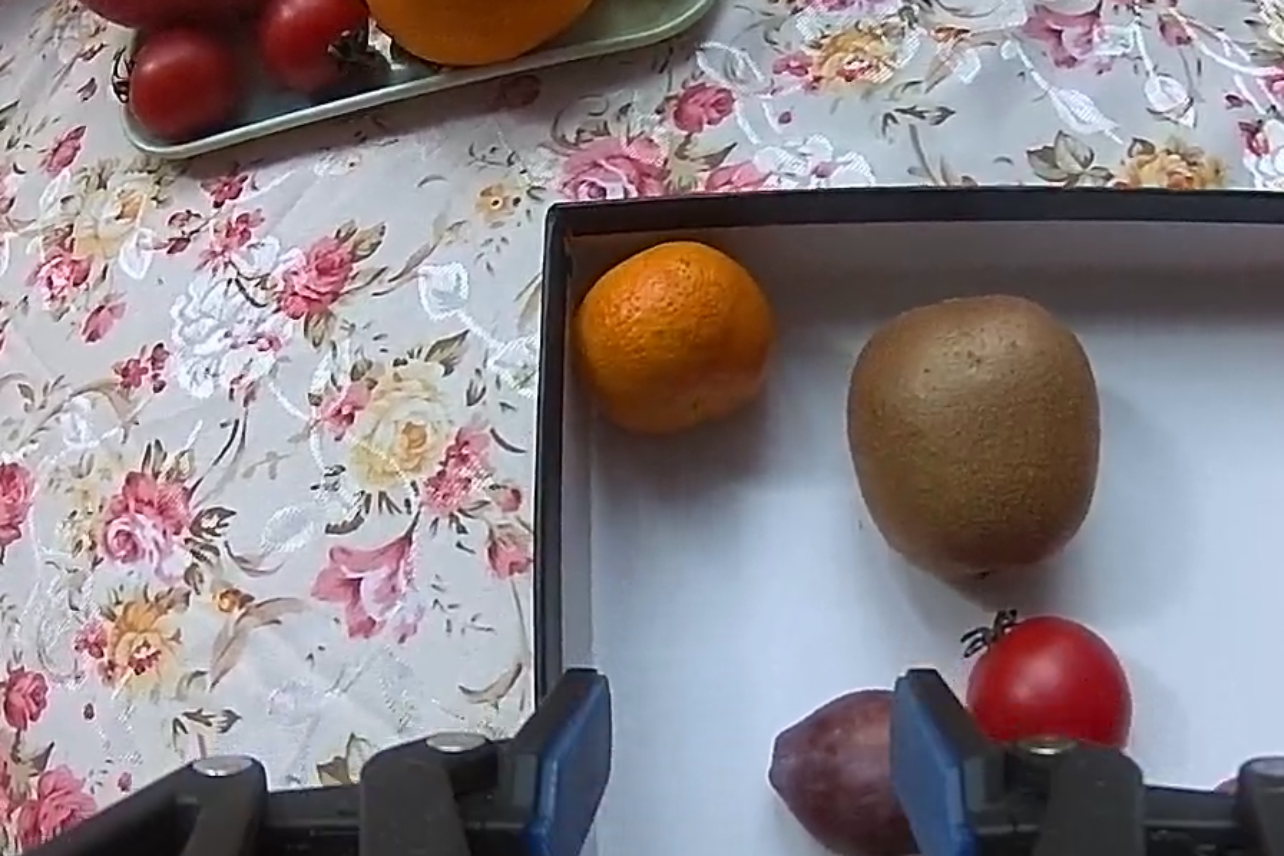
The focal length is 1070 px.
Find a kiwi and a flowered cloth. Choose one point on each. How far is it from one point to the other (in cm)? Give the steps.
Kiwi: at (973, 400), depth ≈ 20.2 cm
Flowered cloth: at (26, 465), depth ≈ 24.8 cm
Offset across the image ≈ 24.5 cm
Depth offset = 24.8 - 20.2 = 4.6 cm
Straight-line distance = sqrt(offset across the image^2 + depth offset^2) = sqrt(24.5^2 + 4.6^2) = 24.9 cm
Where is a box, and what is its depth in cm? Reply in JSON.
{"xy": [1276, 349], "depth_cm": 24.9}
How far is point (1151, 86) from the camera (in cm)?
27.8
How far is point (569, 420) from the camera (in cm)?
21.8
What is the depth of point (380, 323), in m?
0.259
